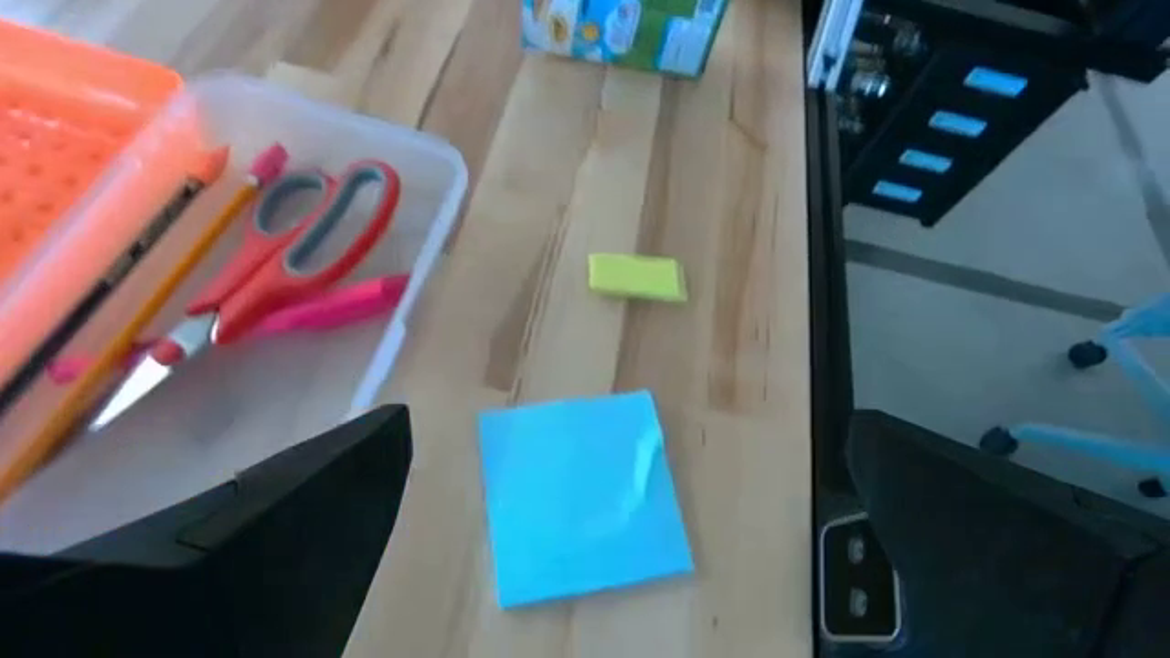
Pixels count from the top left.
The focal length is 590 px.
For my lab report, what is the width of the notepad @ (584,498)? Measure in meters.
0.076 m
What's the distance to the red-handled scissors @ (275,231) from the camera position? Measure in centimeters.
26.6 cm
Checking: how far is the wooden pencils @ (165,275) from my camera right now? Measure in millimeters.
252 mm
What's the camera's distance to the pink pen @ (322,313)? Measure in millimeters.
248 mm
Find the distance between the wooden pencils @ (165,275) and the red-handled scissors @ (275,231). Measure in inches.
1.9 in
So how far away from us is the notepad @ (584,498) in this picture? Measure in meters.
0.239 m
